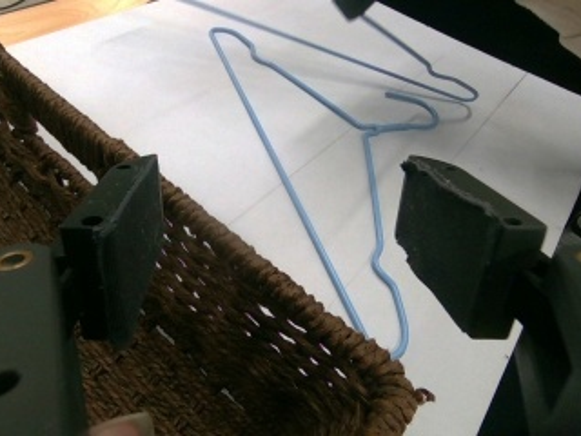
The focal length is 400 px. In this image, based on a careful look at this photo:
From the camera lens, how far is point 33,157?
0.723 ft

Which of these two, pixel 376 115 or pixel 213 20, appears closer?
pixel 376 115

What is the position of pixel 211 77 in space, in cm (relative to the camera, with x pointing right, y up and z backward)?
(-8.1, 14.3, -39.4)

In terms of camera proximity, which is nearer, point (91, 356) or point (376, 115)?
point (91, 356)

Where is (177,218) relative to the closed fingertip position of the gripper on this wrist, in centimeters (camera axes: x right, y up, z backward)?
(-4.0, -0.5, -4.6)

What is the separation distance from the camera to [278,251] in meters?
0.283

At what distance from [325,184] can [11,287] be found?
28.6cm

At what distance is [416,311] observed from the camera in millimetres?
278

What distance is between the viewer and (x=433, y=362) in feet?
0.845

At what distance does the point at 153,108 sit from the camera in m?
0.347

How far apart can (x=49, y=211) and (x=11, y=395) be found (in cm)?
24.3

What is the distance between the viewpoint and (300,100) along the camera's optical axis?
0.400 meters

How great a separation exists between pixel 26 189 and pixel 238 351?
0.665ft

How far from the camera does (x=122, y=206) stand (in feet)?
0.263

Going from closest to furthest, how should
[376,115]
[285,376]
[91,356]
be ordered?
[285,376], [91,356], [376,115]

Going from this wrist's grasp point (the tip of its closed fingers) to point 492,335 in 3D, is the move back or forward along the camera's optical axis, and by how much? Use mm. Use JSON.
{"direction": "back", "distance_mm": 19}

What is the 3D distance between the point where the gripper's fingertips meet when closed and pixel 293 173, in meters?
0.229

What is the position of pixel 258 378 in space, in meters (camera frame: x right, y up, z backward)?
(-0.014, -0.070, -0.172)

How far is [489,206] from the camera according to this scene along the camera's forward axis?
86mm

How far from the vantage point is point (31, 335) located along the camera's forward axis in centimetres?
5.3

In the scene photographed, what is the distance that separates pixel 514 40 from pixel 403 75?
0.285 metres

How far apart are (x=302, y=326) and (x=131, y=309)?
2.56 inches

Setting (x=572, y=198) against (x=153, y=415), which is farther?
(x=572, y=198)

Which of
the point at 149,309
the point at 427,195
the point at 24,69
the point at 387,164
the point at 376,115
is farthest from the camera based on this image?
the point at 376,115

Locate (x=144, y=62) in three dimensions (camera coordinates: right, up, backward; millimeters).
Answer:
(-148, 157, -386)

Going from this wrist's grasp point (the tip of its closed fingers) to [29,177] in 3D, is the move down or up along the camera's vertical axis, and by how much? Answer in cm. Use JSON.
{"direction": "up", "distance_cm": 2.2}

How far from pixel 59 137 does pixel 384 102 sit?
1.089ft
